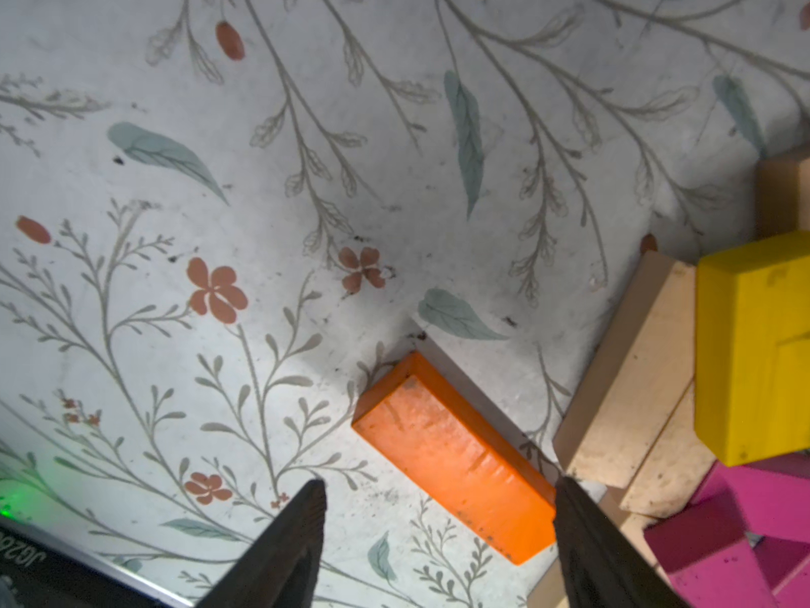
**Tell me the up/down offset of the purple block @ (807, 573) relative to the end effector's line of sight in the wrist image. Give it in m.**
Estimate: 0.07 m down.

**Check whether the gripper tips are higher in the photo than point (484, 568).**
Yes.

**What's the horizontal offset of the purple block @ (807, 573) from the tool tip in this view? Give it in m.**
0.15 m to the right, roughly.

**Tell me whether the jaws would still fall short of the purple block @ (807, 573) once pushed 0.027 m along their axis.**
no

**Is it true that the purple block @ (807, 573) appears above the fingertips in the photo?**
No.

